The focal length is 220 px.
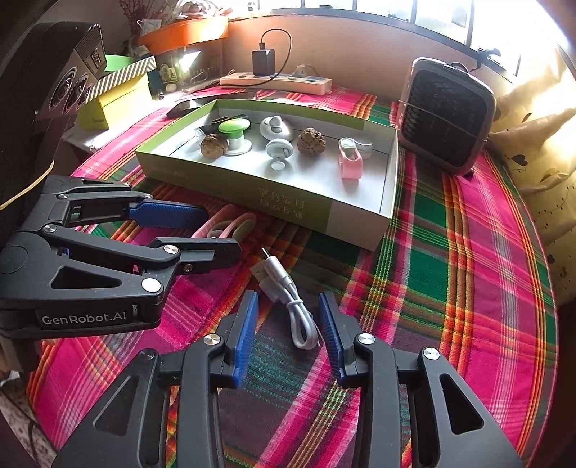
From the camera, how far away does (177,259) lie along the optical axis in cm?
9.0

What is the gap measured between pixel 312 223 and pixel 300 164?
0.082 metres

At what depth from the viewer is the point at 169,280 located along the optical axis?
8.0 centimetres

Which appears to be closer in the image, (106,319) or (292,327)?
(106,319)

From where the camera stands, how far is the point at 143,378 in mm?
50

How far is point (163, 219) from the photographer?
0.439 feet

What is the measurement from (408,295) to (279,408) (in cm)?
10.5

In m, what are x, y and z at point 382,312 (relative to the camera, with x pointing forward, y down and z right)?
(0.123, 0.044, 0.060)

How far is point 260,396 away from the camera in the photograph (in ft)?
0.313

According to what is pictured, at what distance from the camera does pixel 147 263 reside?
7.7cm

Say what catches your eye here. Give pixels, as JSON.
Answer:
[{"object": "white cable", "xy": [288, 299]}]

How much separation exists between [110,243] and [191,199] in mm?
117

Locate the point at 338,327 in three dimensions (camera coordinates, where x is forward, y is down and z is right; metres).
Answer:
(0.082, 0.034, 0.021)

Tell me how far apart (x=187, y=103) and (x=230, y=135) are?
0.764 feet

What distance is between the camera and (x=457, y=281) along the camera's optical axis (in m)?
0.133

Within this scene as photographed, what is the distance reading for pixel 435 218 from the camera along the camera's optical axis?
17.1 cm

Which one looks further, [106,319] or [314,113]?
[314,113]

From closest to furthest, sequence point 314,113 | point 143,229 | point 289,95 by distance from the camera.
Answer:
point 143,229 → point 314,113 → point 289,95
